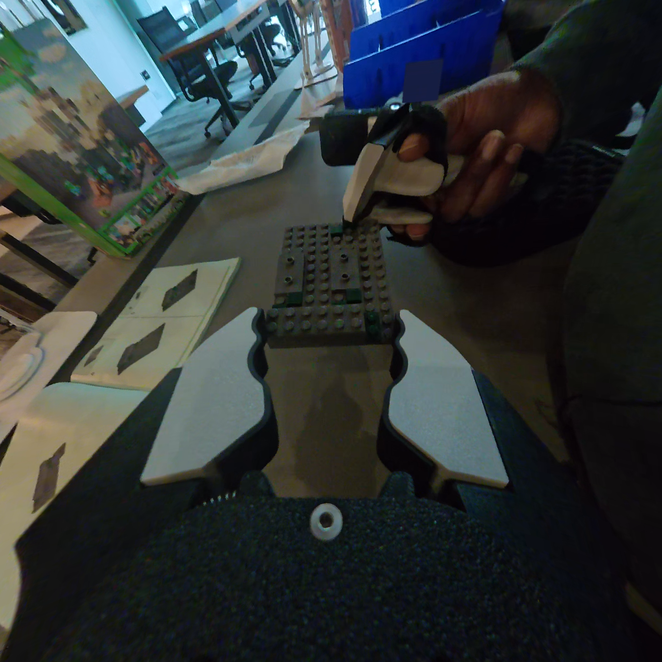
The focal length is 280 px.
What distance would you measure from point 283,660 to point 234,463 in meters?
0.04

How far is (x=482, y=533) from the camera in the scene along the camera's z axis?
48mm

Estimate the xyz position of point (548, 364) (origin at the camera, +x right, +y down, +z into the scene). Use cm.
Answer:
(15.4, 2.3, 19.6)

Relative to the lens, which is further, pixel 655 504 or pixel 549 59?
pixel 549 59

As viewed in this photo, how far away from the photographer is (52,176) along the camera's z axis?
1.346 feet

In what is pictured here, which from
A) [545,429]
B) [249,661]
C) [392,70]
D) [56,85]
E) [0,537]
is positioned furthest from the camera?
[392,70]

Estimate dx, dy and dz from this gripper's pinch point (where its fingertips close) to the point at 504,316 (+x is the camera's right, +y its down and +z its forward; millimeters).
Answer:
(142, -3, 82)

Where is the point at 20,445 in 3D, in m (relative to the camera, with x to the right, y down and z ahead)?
(-0.331, 0.123, 0.296)

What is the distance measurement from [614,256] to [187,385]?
8.24 inches

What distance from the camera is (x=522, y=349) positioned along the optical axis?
0.680 ft

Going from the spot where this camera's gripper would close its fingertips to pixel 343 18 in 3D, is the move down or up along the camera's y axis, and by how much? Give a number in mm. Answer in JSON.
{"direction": "up", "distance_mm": 838}

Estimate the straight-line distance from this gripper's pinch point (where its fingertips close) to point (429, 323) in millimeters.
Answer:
133

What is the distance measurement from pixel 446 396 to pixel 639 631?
149 millimetres

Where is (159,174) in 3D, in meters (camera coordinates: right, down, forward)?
(-0.324, -0.296, 0.525)

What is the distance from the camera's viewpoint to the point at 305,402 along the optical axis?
24.0 cm

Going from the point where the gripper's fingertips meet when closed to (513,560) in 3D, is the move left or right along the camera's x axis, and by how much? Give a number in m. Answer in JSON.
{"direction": "right", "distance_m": 0.031}

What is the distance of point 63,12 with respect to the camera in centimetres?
370.6

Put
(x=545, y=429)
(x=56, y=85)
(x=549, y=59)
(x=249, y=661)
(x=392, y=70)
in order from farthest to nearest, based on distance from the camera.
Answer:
(x=392, y=70) > (x=56, y=85) > (x=549, y=59) > (x=545, y=429) > (x=249, y=661)

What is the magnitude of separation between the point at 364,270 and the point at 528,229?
0.18m

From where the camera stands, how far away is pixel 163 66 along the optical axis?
4916 mm

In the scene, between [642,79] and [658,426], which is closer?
[658,426]

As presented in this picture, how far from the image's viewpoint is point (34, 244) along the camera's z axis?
3140 millimetres

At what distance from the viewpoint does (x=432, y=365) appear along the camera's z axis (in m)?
0.09

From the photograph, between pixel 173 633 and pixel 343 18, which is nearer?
pixel 173 633

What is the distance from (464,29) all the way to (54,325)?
84.9 centimetres

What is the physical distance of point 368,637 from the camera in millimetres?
38

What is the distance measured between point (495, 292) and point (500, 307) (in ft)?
0.06
